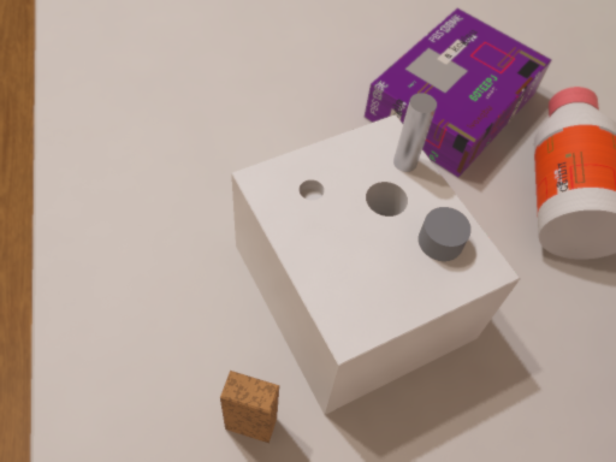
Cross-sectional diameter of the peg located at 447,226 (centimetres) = 2.1
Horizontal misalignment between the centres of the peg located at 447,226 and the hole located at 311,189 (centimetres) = 6.6
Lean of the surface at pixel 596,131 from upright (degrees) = 89
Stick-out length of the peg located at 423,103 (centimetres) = 4.3
